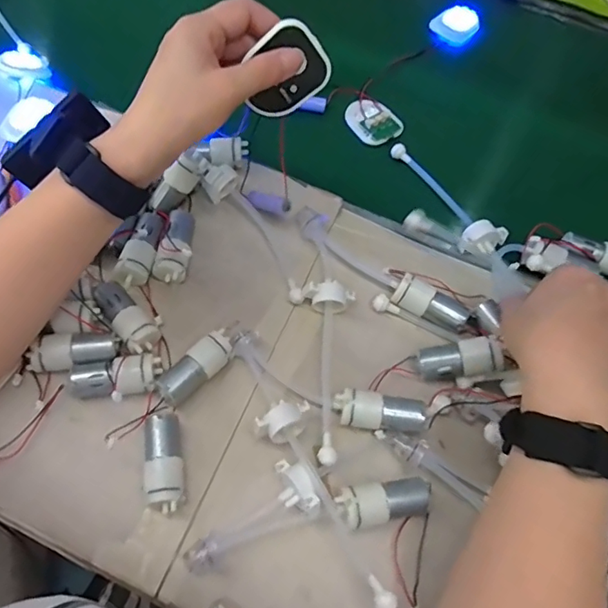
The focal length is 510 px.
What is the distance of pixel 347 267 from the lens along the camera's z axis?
43.1 cm

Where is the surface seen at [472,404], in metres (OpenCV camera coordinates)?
(0.121, 0.073, 0.379)

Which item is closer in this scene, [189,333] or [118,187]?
[118,187]

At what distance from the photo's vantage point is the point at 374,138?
51.9 cm

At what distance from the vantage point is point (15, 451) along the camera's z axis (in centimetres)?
33.4

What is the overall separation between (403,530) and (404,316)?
160mm

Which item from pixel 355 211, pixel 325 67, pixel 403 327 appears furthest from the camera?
pixel 355 211

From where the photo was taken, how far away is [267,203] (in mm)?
445

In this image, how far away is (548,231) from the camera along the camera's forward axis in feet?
1.520

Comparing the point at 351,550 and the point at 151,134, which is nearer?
the point at 151,134

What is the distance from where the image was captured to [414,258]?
451 millimetres

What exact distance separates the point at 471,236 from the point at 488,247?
17mm

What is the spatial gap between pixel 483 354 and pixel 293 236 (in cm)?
18.0

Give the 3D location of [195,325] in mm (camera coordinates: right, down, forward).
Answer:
(-88, 17, 402)

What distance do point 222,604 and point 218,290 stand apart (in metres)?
0.227

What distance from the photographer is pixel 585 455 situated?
0.261 meters

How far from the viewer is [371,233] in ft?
1.495

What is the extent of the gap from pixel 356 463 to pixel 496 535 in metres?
0.106

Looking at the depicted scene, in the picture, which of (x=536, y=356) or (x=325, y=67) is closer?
(x=536, y=356)

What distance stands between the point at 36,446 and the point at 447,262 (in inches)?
14.20

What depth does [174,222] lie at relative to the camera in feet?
1.360

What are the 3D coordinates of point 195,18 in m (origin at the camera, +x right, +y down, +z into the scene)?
(-0.065, -0.170, 0.298)

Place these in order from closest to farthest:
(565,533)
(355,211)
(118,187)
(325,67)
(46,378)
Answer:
(565,533), (118,187), (325,67), (46,378), (355,211)
